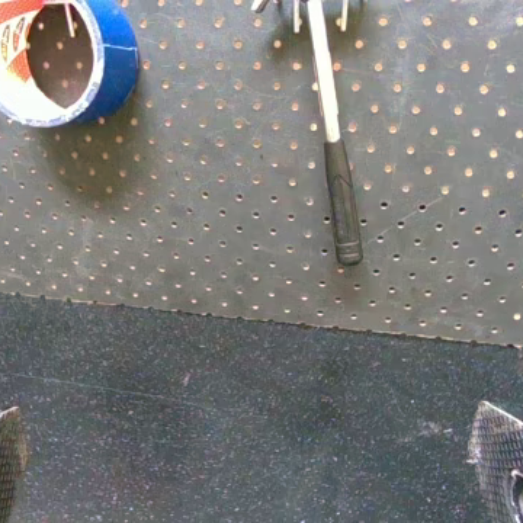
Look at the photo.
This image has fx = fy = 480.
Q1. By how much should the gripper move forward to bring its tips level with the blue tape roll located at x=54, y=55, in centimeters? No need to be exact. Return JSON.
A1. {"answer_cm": 28}

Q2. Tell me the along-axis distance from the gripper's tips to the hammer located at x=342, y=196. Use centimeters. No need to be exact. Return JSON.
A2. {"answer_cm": 24}

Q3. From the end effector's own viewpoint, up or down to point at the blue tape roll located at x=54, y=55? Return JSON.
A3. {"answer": "up"}

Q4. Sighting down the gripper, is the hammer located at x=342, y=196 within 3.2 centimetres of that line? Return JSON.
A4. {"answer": false}

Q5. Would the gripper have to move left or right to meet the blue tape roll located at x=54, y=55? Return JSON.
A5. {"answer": "left"}

